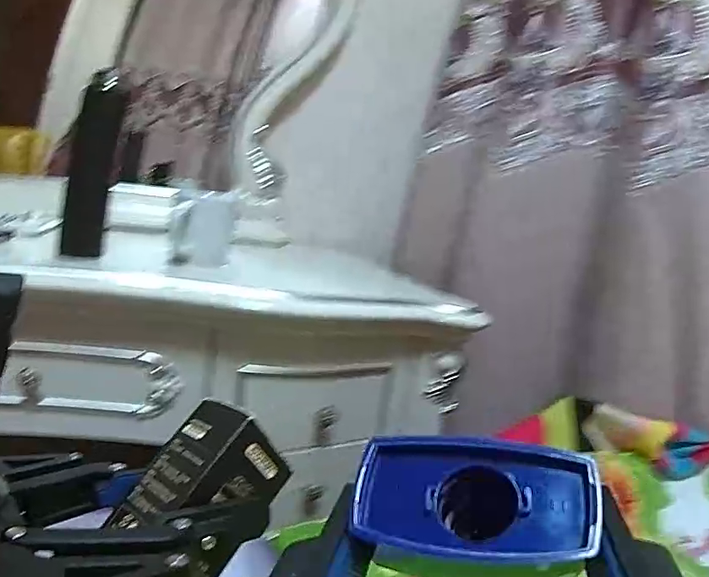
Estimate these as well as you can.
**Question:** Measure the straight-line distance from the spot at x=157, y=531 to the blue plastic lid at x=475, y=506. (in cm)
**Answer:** Best guess: 11.3 cm.

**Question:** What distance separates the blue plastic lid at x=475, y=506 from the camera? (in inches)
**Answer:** About 3.8 in from the camera.

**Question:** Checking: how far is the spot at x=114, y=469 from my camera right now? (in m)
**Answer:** Roughly 0.202 m from the viewpoint.

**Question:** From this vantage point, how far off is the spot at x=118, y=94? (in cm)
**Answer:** Roughly 53.0 cm from the viewpoint.

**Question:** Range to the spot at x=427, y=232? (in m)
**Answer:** Maybe 1.053 m.

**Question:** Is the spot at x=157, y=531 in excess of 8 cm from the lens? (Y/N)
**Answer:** Y

